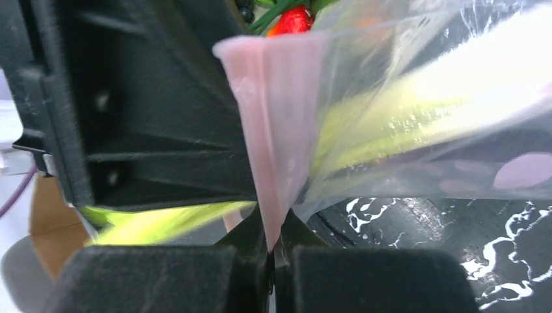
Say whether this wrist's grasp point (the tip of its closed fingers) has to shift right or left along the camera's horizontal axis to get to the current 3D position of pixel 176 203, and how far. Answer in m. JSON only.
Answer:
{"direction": "left", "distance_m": 0.036}

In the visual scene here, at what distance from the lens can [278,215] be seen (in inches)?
4.05

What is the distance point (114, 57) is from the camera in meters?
0.079

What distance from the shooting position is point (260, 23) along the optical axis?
1.329 feet

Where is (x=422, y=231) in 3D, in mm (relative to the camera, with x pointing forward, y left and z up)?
(363, -189, -93)

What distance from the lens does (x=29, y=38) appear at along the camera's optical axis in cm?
7.4

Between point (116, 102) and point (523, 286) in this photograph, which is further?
point (523, 286)

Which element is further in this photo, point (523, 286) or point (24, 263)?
point (24, 263)

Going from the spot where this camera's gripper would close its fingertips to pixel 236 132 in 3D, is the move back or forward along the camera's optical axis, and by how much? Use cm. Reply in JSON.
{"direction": "back", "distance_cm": 5.4}

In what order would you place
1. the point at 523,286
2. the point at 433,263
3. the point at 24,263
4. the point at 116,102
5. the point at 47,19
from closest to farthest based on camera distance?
the point at 433,263
the point at 47,19
the point at 116,102
the point at 523,286
the point at 24,263

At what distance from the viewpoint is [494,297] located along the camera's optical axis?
0.329 m

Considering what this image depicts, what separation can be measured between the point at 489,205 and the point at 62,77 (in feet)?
1.313

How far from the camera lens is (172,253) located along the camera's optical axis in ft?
0.112

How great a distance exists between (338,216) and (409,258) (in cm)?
40.1

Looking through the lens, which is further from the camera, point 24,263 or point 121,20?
point 24,263

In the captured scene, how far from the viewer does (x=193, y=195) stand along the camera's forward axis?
0.351 feet

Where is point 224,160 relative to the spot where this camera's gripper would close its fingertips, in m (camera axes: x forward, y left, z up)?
(-0.048, 0.017, 0.019)

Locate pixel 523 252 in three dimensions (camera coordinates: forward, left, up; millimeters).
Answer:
(312, -276, -103)

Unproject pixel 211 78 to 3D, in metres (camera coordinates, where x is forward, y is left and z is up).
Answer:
(0.083, 0.019, 0.024)

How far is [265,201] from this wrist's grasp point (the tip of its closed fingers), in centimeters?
4.7

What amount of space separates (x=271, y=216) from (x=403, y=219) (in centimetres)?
32.2

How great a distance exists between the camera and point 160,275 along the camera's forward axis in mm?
32

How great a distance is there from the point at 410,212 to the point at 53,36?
391mm

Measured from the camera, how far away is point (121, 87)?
84 mm

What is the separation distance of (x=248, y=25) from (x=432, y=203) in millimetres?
373

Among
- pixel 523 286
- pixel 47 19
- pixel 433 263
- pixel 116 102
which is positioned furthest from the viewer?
pixel 523 286
